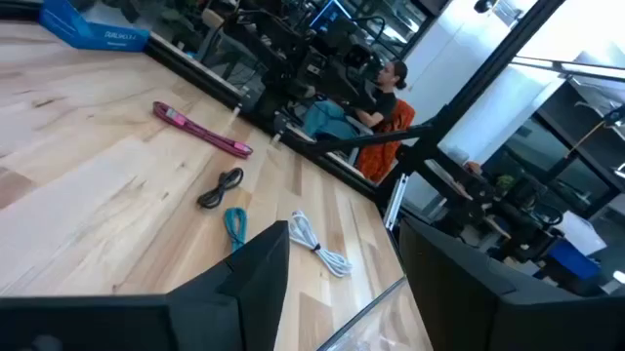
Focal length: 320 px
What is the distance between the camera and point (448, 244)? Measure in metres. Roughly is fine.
0.08 metres

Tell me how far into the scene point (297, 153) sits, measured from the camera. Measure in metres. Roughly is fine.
0.77 metres

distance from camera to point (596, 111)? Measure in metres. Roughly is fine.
3.58 metres

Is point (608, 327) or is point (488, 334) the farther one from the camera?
point (488, 334)

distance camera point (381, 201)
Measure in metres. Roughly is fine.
0.83 metres

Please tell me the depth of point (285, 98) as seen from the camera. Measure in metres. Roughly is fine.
0.72 metres

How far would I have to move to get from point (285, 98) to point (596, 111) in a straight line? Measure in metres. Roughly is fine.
4.39 metres

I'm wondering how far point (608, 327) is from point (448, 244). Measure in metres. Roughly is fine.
0.04 metres

